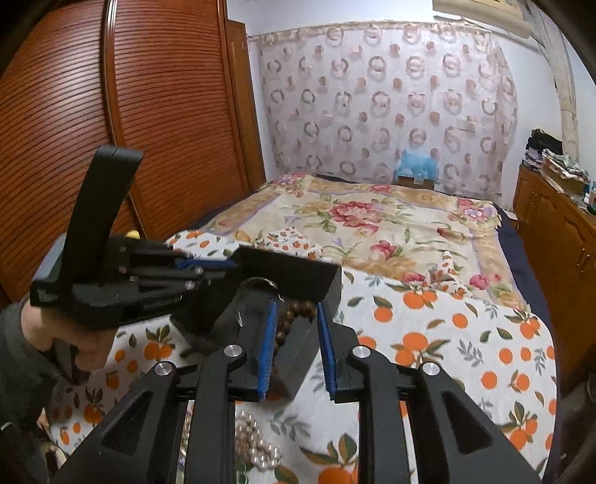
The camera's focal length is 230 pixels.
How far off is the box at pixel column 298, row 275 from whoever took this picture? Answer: 25.4 cm.
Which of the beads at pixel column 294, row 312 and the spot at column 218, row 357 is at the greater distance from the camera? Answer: The beads at pixel column 294, row 312.
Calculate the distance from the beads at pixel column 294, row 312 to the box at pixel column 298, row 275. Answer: 4.2 cm.
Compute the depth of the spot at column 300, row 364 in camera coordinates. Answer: 16.7 cm.
